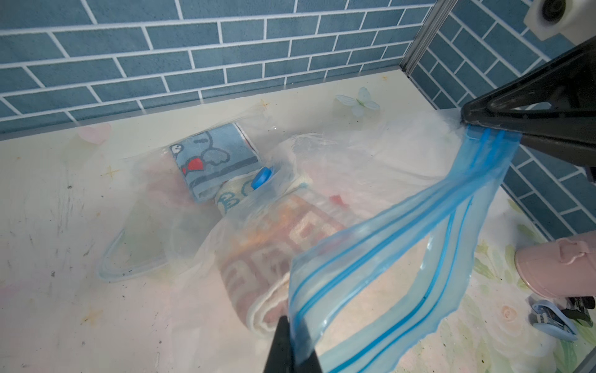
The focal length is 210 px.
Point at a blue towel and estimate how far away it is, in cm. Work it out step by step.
Position in the image: (214, 156)
Endpoints: (184, 175), (249, 143)
Span in pixels = sqrt((249 - 184)**2 + (175 - 143)**2) = 72 px
Actual span ~ 13.1 cm
Depth = focal length * actual span / span in pixels = 210 * 13.1 / 72 = 38.2 cm
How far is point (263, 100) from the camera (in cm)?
48.8
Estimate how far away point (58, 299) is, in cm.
28.0
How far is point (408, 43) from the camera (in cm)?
63.3
